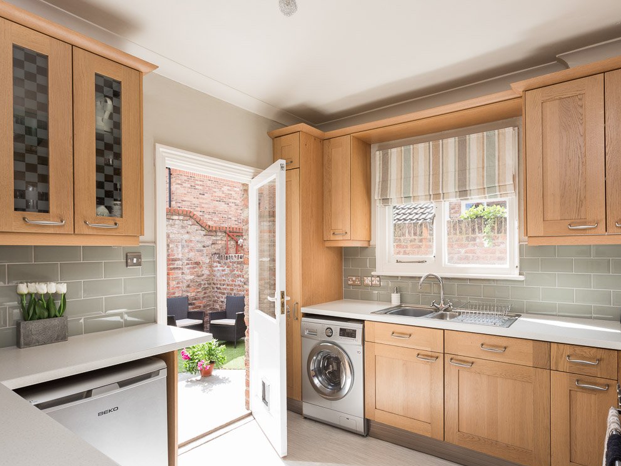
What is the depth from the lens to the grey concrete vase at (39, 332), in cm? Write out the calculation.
Edges: (16, 335), (68, 329)
True size parallel to the image plane: about 27.7 cm
Size in pixels = sqrt((68 - 16)^2 + (335 - 329)^2) = 52 px
Focal length: about 360 px
Depth = focal length * true size / size in pixels = 360 * 27.7 / 52 = 191.8 cm
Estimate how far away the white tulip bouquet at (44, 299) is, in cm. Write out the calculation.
Edges: (18, 301), (66, 301)
True size parallel to the image plane: about 25.5 cm
Size in pixels = 66 - 18 = 48 px
Depth = focal length * true size / size in pixels = 360 * 25.5 / 48 = 191.2 cm
